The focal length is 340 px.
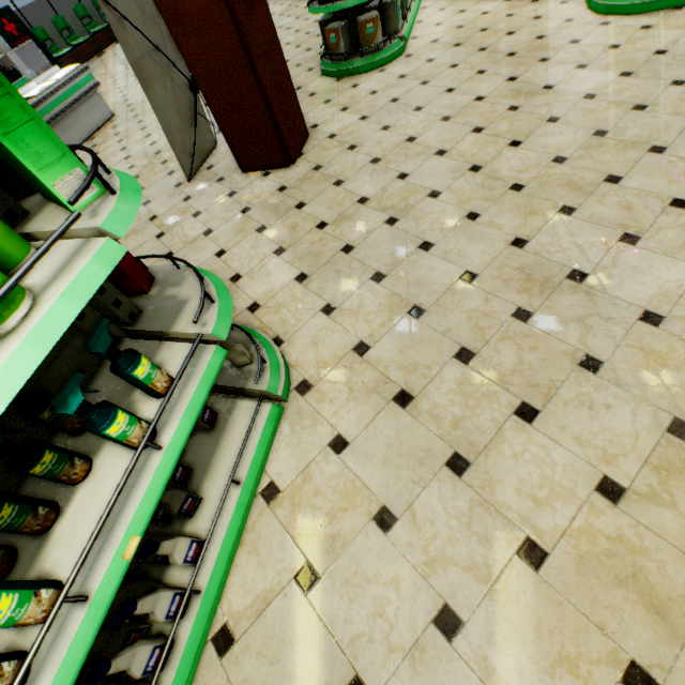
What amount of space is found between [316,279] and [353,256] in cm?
35

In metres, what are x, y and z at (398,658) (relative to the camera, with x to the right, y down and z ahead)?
(0.22, 1.25, 1.35)

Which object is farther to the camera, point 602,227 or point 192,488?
point 602,227

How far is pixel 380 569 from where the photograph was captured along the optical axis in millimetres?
1527

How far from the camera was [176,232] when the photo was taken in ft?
11.9

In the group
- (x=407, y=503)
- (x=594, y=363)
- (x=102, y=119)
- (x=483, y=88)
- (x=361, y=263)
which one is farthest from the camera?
(x=102, y=119)

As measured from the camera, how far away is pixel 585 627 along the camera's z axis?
1.27 m

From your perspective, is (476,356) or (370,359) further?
(370,359)

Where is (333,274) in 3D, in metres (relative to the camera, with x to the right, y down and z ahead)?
(-0.07, -0.53, 2.66)

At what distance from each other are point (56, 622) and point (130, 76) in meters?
11.1

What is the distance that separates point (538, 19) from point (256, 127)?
3.86 meters

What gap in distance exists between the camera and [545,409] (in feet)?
5.66

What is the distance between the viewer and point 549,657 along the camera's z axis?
125 cm

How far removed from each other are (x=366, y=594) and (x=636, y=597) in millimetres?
1025

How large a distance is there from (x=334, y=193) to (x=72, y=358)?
2.57 m

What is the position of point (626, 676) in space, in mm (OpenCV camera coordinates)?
(979, 1152, 1180)

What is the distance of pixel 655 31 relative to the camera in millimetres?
3422

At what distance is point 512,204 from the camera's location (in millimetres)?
2584

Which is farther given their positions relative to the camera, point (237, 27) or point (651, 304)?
point (237, 27)

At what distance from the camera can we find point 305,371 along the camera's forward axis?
2.22 m

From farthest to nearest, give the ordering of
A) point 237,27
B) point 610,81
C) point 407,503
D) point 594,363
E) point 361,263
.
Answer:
1. point 610,81
2. point 237,27
3. point 361,263
4. point 594,363
5. point 407,503

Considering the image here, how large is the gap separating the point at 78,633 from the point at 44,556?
0.31m

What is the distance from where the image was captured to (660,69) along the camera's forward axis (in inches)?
120
